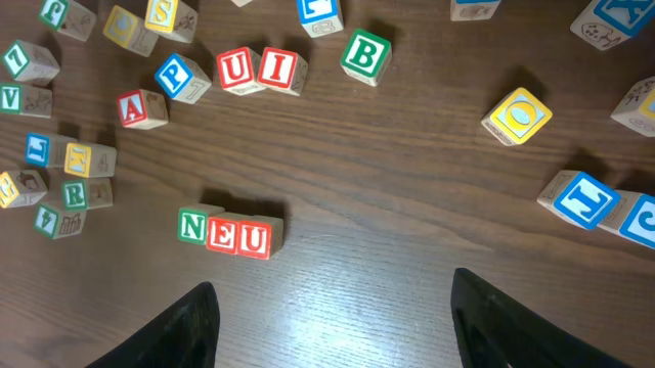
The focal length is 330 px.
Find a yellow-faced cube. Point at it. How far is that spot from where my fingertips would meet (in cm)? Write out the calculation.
Where the fingertips would meet: at (323, 304), depth ≈ 9.5 cm
Yellow-faced cube: at (519, 116), depth ≈ 22.9 cm
Forward = object depth − fingertip depth = 22.9 − 9.5 = 13.4 cm
Right of the fingertips ≈ 13.6 cm
Down from the fingertips ≈ -8.1 cm
Straight-line distance = √(forward² + right² + down²) = √(13.4² + 13.6² + (-8.1)²) = 20.7 cm
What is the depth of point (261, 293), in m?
0.32
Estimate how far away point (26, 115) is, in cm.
34.6
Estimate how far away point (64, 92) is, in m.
0.36
